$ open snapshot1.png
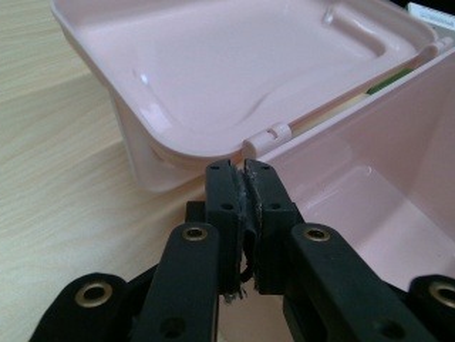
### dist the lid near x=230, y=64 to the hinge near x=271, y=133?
94 mm

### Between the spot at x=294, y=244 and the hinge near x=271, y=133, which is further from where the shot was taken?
the hinge near x=271, y=133

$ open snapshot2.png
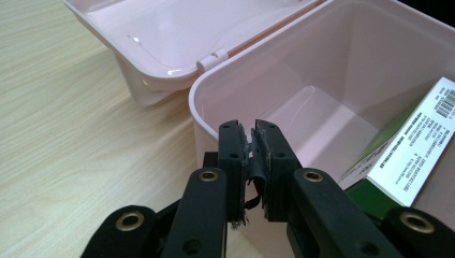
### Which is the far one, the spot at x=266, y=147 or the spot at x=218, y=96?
the spot at x=218, y=96

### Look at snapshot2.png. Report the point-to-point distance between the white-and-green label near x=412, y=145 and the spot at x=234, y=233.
156 mm

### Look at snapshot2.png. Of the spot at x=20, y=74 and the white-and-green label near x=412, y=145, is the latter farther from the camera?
no

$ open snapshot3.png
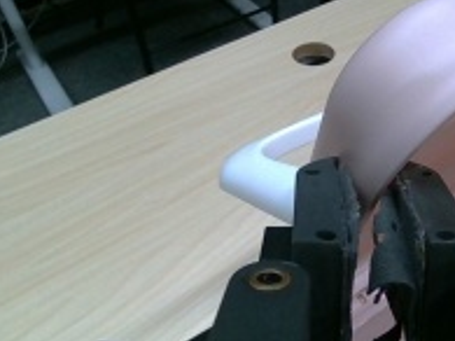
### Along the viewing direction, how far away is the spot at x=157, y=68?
1736 mm

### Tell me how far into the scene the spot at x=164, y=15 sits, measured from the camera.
1980 mm

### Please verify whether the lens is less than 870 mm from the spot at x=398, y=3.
yes

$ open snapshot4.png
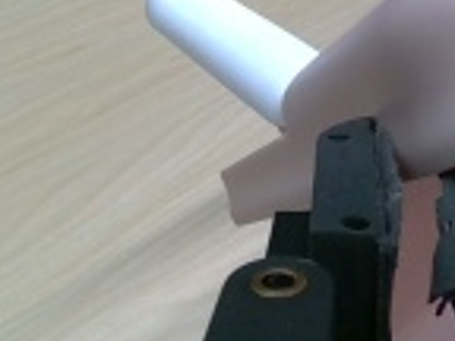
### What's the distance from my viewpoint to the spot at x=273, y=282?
73 mm

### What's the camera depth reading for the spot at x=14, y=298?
376 mm

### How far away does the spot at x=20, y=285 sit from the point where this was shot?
381 mm

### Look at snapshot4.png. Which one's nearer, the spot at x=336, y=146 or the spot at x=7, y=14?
the spot at x=336, y=146

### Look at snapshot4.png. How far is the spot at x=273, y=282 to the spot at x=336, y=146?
28 mm

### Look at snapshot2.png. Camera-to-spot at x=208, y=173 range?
75 mm

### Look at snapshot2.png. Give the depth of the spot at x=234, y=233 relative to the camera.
209 mm

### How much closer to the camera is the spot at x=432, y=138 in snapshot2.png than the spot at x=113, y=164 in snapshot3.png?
329 mm

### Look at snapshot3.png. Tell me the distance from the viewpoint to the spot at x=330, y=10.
652 mm

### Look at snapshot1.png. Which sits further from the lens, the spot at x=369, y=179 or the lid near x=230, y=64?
the spot at x=369, y=179

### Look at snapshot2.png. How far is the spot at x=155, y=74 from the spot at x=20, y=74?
251 mm

